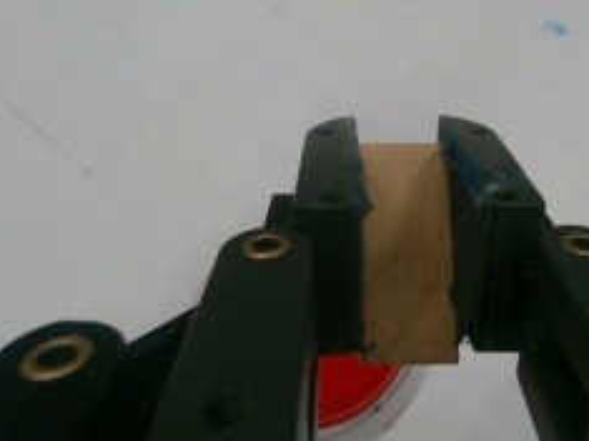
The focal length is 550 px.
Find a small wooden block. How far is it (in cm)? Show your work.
Pixel: (407, 244)
Opposite edges: (401, 147), (411, 362)
Size in the image = √((411 - 401)² + (362 - 147)²) = 215 px
True size ≈ 3.8 cm
Depth = focal length · true size / size in the image = 550 · 3.8 / 215 = 9.7 cm
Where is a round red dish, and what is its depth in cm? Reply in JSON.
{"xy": [354, 384], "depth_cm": 18.1}
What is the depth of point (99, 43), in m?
0.270
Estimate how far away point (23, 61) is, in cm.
26.6
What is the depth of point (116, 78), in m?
0.259
